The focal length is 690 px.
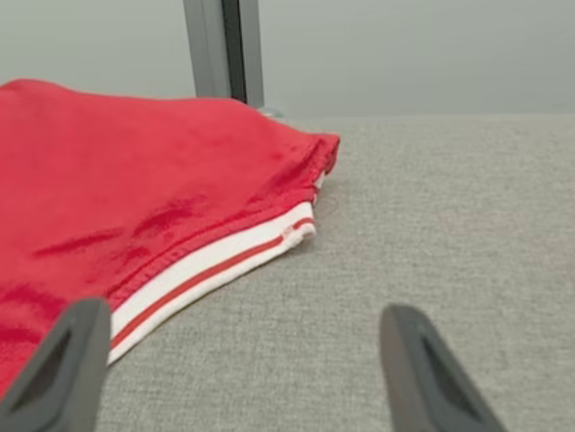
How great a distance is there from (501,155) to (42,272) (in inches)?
8.92

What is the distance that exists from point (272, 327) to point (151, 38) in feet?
1.717

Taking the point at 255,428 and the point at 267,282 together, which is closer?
the point at 255,428

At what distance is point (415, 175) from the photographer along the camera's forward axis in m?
0.328

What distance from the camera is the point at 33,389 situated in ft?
0.276

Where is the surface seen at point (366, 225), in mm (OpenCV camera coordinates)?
(32, 4, 284)

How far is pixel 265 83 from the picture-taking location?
2.339ft

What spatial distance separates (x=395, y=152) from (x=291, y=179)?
84mm

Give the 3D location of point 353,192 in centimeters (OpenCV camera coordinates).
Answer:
(2.9, -1.1, 31.3)

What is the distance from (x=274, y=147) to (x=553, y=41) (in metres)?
0.465

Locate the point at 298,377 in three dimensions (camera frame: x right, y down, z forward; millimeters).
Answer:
(3, 50, 211)

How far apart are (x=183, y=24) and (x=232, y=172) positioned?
1.453ft

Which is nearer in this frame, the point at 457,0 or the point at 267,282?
the point at 267,282

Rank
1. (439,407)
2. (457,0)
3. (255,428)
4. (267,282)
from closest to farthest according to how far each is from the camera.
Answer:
(439,407), (255,428), (267,282), (457,0)

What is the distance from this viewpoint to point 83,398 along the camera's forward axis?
0.281ft

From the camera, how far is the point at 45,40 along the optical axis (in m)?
0.699

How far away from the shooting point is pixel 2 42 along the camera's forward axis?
704 millimetres

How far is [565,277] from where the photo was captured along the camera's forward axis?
250 millimetres

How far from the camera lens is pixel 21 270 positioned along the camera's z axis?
0.755 ft

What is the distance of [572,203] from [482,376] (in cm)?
11.9

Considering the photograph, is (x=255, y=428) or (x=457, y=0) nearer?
(x=255, y=428)

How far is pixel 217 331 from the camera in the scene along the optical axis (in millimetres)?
229

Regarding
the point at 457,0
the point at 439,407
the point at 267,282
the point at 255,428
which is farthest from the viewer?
the point at 457,0
